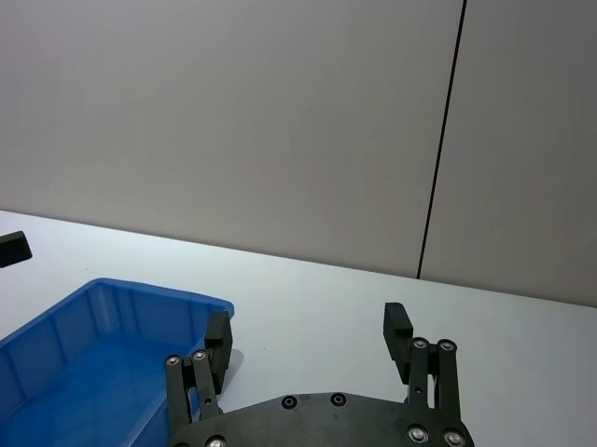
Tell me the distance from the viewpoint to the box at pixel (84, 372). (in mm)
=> 376
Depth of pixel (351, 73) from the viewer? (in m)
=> 0.487
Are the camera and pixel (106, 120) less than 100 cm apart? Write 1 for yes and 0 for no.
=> 1
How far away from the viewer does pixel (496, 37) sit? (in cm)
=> 42.1
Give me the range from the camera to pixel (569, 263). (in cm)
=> 48.2
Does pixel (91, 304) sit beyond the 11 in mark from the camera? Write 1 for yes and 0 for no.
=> 1
